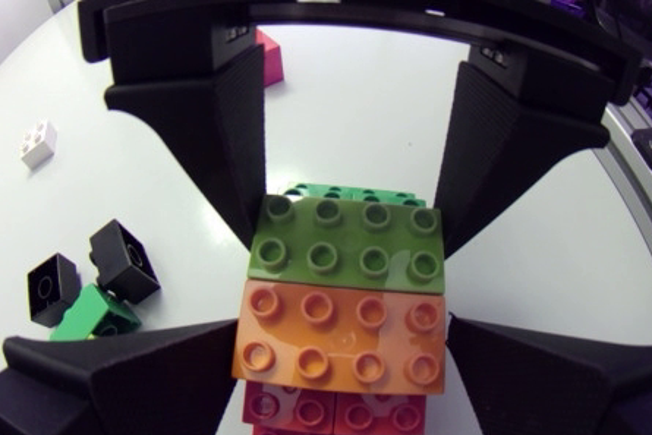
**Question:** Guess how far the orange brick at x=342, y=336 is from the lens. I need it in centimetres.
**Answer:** 9.3

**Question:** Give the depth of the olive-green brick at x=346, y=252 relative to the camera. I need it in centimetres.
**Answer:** 10.4

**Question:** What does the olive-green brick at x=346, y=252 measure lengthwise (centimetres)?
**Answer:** 6.2

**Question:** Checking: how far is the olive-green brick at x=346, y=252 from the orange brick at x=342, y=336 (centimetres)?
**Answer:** 2.6

